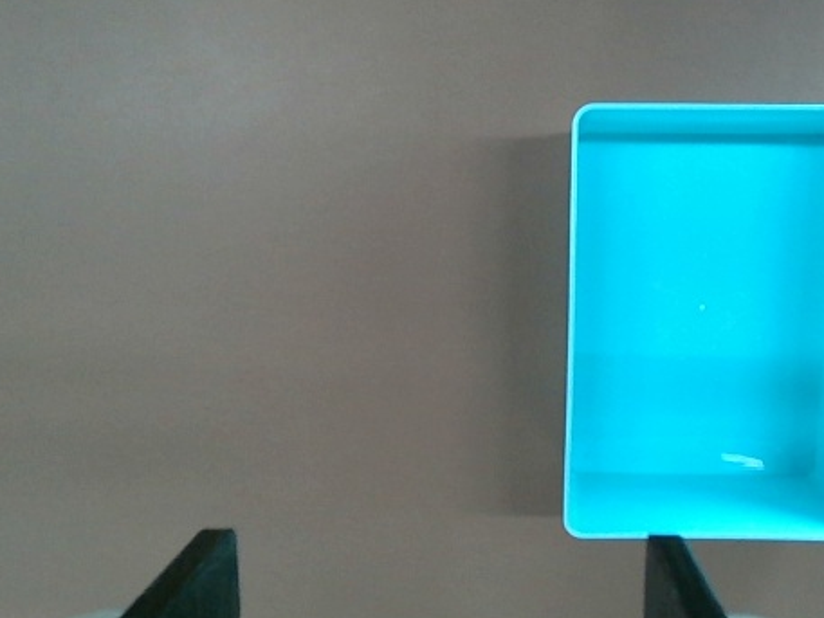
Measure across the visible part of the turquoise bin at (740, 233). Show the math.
Real size ~ 32.2 cm
Edges: (737, 537), (747, 104)
Size in the image = sqrt((747 - 737)**2 + (537 - 104)**2) = 433 px
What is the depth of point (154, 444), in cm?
62.5
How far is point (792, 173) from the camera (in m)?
0.58
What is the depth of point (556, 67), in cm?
57.3
